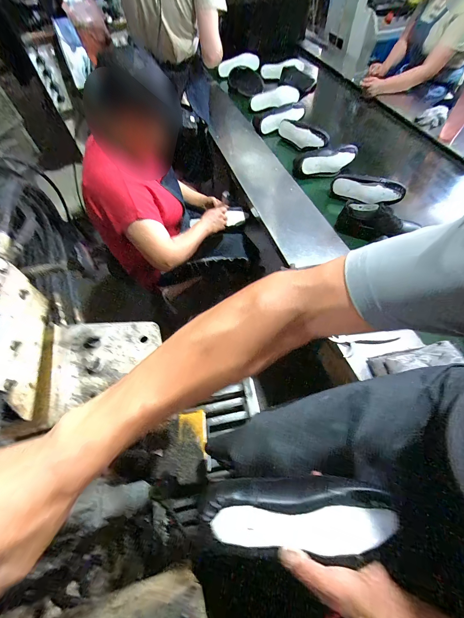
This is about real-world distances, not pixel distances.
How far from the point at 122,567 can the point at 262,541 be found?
0.779 m

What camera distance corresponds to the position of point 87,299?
1.143 metres

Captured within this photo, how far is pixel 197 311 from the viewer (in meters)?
1.269

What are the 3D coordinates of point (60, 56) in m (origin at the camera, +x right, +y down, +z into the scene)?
(-1.016, -1.493, 1.618)

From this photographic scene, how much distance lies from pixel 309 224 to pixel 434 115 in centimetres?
121.6

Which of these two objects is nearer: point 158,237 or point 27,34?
point 158,237

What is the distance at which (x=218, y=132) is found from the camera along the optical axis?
52.82 inches

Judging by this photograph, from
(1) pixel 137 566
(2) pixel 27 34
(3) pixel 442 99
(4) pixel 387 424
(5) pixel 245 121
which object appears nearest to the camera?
(4) pixel 387 424

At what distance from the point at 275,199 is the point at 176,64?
0.754m

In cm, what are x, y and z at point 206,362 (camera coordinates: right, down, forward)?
(-2.2, 4.7, 21.6)

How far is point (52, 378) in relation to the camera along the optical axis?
0.536 meters

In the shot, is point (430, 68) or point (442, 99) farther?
point (442, 99)

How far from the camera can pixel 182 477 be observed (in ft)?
2.634

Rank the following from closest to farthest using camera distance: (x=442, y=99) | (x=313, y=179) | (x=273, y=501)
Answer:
(x=273, y=501) < (x=313, y=179) < (x=442, y=99)

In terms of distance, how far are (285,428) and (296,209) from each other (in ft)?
2.669

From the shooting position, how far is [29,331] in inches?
16.24

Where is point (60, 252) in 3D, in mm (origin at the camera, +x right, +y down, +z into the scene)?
(-461, -151, 710)

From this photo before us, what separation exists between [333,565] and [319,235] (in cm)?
86.7

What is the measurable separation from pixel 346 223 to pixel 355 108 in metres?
1.148

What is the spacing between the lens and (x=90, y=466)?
0.194 meters

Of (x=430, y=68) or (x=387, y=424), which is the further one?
(x=430, y=68)

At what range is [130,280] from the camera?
1.166 m

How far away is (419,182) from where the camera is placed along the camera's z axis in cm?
119.9
